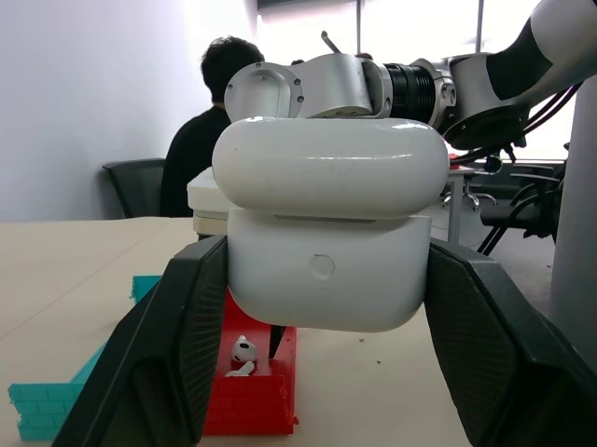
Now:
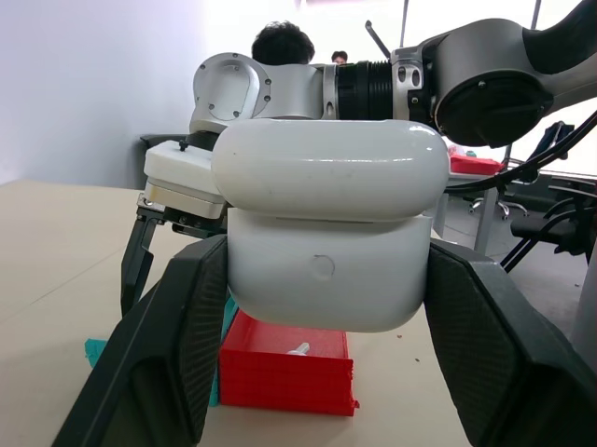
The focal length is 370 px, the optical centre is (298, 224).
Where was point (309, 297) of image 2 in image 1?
moved
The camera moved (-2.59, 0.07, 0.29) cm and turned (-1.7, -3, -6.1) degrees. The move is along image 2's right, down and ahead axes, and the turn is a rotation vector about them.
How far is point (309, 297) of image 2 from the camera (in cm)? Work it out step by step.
Same point in image 1: it moved, so can't triangulate
Depth ≈ 8.8 cm
